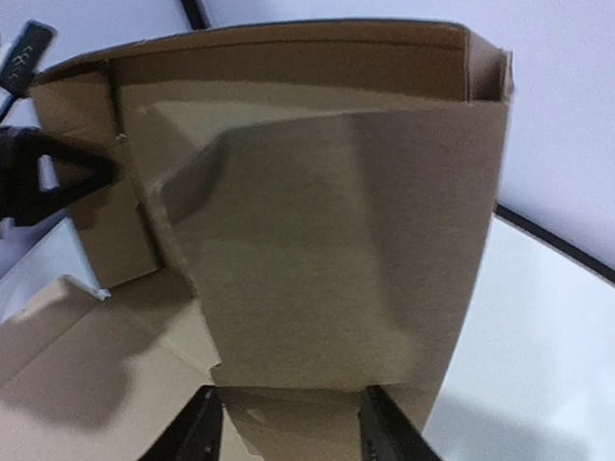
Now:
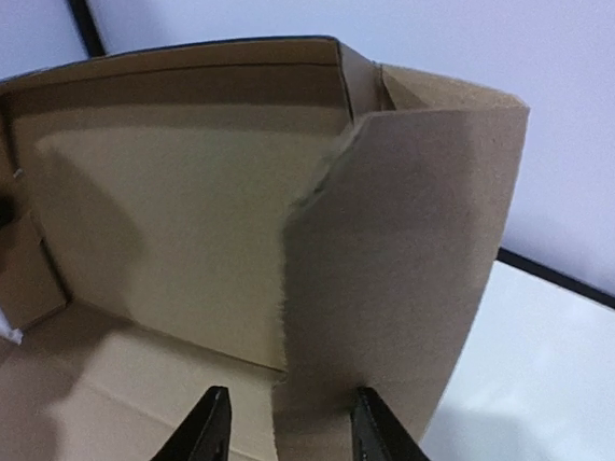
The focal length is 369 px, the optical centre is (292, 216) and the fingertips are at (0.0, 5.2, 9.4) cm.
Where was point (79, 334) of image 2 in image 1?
[164, 299]
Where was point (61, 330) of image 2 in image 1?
[148, 293]
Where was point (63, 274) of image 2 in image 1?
[158, 240]
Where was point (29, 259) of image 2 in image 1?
[123, 221]
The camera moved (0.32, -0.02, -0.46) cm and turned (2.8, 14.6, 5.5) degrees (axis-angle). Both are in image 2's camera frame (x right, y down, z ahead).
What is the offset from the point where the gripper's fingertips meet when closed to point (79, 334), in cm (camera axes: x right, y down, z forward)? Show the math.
In image 1: (164, 299)
Lens distortion: too large to triangulate
Estimated depth ≈ 24.7 cm
Right of the camera ≈ -16.7 cm
Down from the camera ≈ 9.3 cm
Offset = (right, down, depth) - fingertips = (-16.7, 9.3, 24.7) - (0.0, 5.2, 9.4) = (-16.7, 4.1, 15.3) cm
Between the fingers? no
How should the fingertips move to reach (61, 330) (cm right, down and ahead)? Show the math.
In image 1: (148, 293)
Lens distortion: too large to triangulate
Estimated depth ≈ 24.9 cm
Right of the camera ≈ -18.6 cm
Down from the camera ≈ 9.2 cm
Offset = (right, down, depth) - fingertips = (-18.6, 9.2, 24.9) - (0.0, 5.2, 9.4) = (-18.6, 4.0, 15.5) cm
Between the fingers? no
